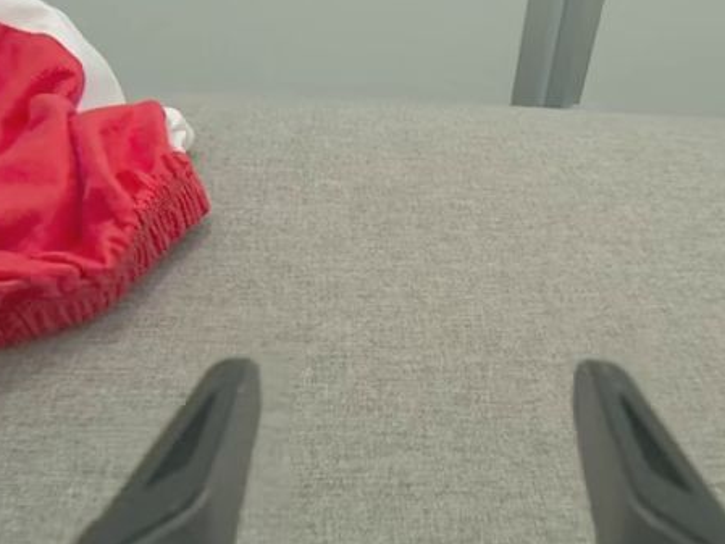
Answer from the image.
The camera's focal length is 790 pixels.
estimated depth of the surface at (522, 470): 19.5 centimetres.
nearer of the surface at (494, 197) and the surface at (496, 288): The surface at (496, 288).
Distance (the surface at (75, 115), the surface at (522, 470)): 17.8 centimetres.
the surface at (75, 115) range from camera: 25.9 centimetres.
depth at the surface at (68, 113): 27.4 centimetres.
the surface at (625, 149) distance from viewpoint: 36.6 centimetres.
